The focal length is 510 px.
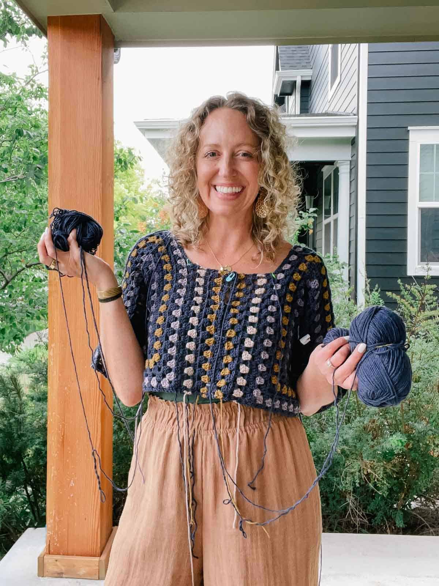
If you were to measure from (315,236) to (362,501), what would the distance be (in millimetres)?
5132

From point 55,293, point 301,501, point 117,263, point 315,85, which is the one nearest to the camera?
point 301,501

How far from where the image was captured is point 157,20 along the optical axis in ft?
6.78

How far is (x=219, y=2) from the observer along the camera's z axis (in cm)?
197

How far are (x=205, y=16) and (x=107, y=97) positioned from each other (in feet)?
1.67

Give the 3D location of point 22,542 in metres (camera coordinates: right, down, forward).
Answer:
(-0.98, 1.24, 2.56)

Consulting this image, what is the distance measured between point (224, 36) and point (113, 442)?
213cm

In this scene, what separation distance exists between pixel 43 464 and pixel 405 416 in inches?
82.4

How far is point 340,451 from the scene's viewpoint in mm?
2898

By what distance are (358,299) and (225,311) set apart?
4188mm

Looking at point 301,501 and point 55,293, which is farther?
point 55,293

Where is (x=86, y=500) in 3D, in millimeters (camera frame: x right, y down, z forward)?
(-555, 865, 2145)

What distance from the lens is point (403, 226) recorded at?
5219 mm

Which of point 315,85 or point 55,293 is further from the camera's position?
point 315,85

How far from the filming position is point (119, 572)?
107 centimetres

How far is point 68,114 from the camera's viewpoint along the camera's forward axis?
2.03m

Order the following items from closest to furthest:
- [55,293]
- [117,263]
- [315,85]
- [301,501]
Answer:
[301,501], [55,293], [117,263], [315,85]

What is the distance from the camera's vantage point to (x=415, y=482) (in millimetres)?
2857

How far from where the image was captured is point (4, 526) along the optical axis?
2.95 meters

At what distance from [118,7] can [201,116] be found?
1073mm

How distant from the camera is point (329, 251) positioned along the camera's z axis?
6754mm

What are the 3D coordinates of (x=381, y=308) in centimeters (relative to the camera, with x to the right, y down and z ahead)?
(34, 3, 106)

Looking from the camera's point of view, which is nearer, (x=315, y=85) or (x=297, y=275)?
(x=297, y=275)
